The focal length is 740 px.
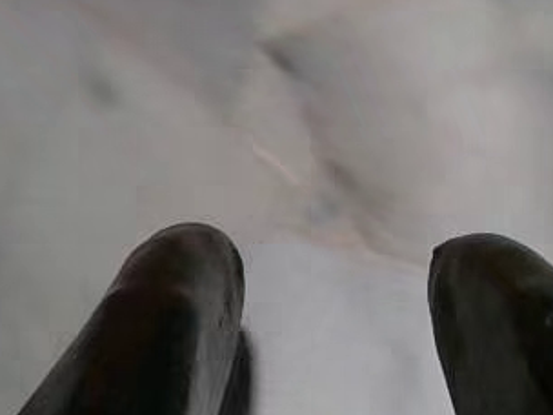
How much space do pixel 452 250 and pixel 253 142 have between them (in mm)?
558

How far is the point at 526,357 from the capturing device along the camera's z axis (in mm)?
68

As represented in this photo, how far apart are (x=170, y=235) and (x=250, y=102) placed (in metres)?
0.569

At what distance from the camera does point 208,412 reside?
76 mm

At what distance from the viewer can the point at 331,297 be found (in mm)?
653

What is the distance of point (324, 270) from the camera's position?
0.653m

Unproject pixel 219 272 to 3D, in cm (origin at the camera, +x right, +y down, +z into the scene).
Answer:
(-0.7, 0.8, 8.6)

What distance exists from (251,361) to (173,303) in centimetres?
58.8

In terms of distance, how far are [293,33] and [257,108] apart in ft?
0.250

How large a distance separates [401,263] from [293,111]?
6.56 inches

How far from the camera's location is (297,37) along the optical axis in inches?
26.03

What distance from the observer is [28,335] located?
0.636m

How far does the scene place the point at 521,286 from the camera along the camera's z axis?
7.9 cm

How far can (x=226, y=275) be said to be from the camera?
0.298ft

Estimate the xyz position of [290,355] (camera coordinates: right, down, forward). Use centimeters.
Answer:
(1.2, 13.1, 64.8)

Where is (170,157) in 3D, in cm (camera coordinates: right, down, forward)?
(-9.3, -4.4, 64.7)

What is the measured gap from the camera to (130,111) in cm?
64.8

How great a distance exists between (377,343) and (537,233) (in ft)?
0.598
